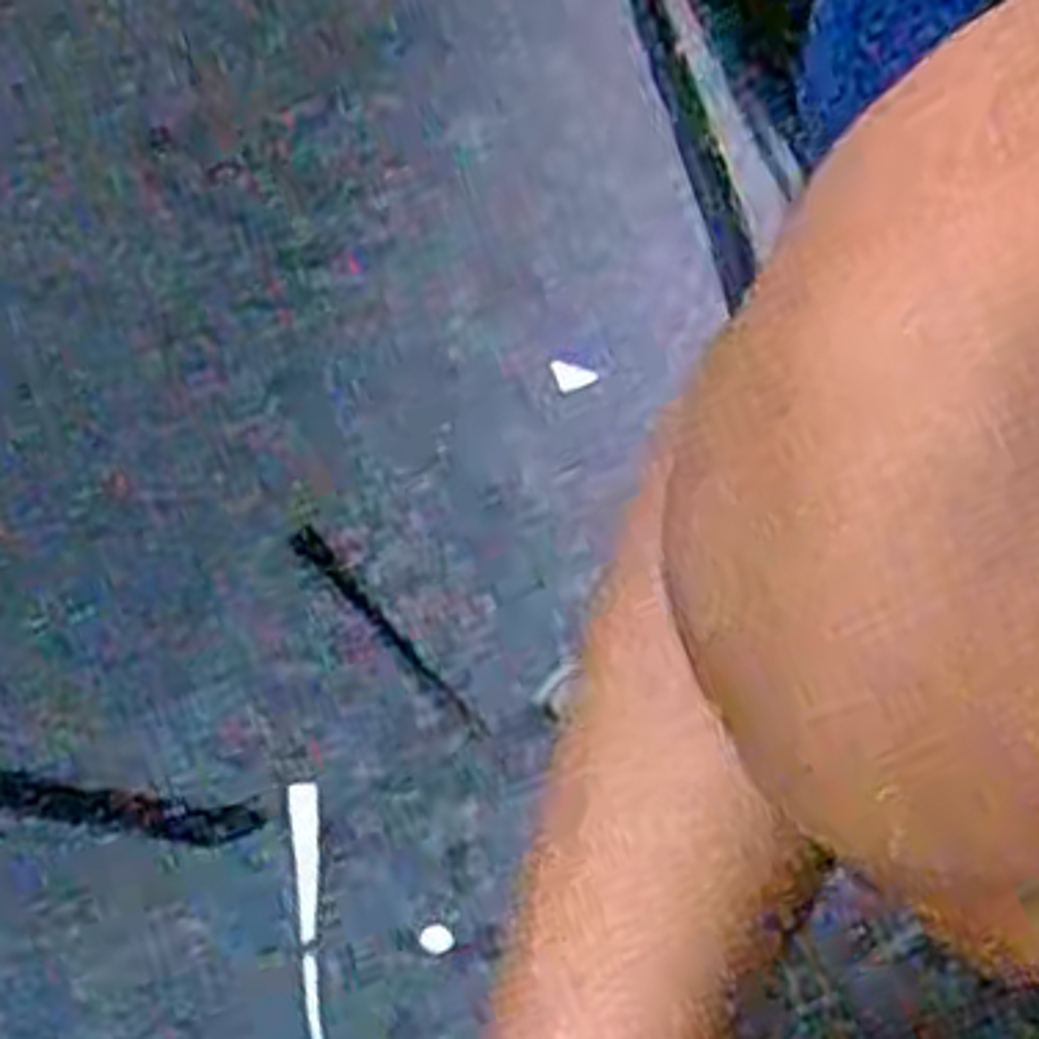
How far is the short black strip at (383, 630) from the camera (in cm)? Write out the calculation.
Edge pixels: (294, 530), (481, 727)
Physical size ≈ 11.2 cm
Size in the image = √((481 - 294)² + (727 - 530)²) = 272 px
Focal length ≈ 1790 px
Depth = focal length · physical size / size in the image = 1790 · 11.2 / 272 = 73.7 cm
